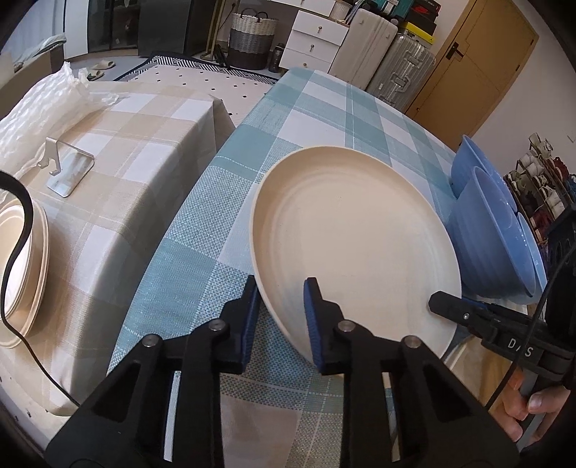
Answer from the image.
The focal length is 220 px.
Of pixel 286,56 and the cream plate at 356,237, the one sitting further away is pixel 286,56.
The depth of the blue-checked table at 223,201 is 18.0 cm.
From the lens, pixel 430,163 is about 37.1 cm away.
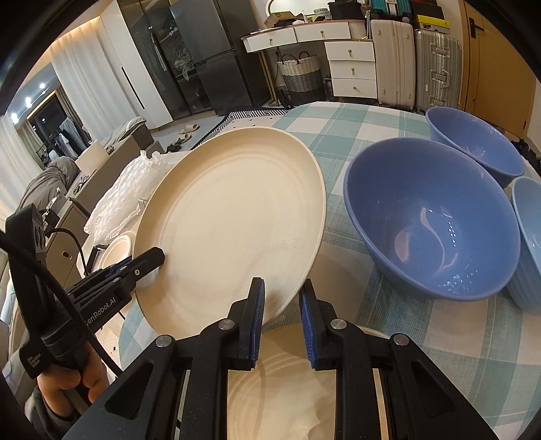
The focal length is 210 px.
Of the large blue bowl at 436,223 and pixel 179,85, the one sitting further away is pixel 179,85.
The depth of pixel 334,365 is 6.5 cm.
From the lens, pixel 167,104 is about 229.4 cm away.
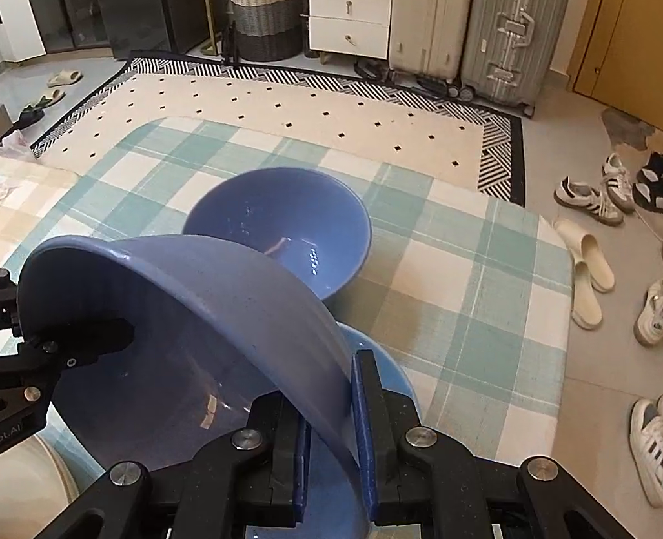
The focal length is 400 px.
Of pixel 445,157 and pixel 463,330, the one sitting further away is pixel 445,157.
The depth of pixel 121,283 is 16.0 cm.
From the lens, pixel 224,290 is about 9.5 cm away.
